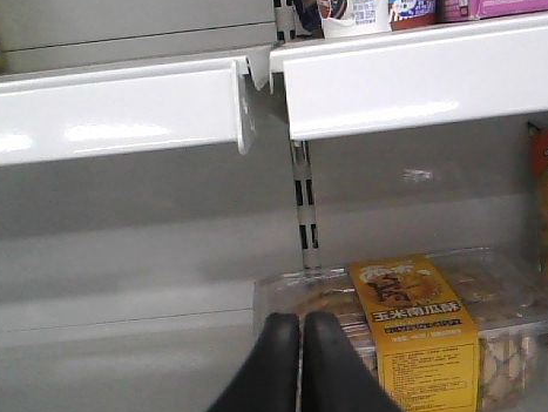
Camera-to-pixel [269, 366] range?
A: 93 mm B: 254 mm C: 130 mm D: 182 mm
A: 93 mm
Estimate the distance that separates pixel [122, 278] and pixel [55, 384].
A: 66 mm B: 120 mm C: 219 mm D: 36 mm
B: 120 mm
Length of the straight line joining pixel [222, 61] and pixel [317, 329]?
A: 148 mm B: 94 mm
A: 148 mm
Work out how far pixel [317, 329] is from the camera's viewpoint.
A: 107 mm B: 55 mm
A: 107 mm
